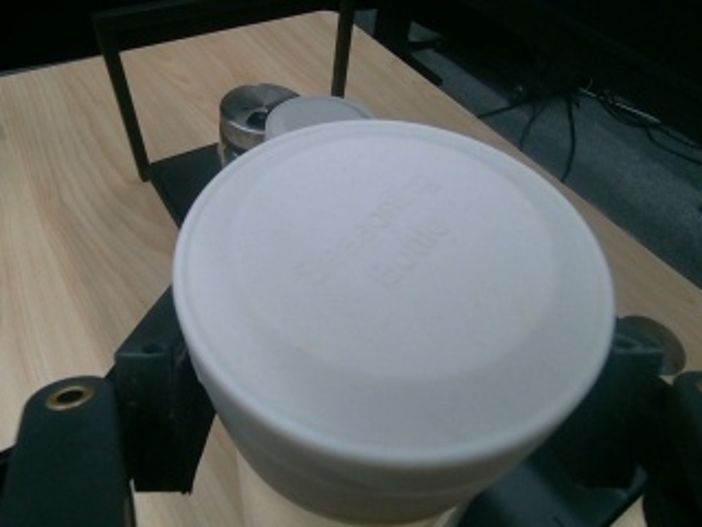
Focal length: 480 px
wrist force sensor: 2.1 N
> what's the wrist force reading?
2.1 N
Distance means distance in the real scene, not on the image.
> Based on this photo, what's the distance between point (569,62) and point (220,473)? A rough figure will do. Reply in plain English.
approx 29 cm
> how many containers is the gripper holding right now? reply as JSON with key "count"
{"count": 1}
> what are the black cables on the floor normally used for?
They normally carry power or data between devices.
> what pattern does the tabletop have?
light wood grain
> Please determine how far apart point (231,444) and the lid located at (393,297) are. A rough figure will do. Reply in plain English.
approx 24 cm
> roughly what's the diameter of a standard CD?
about 12 cm
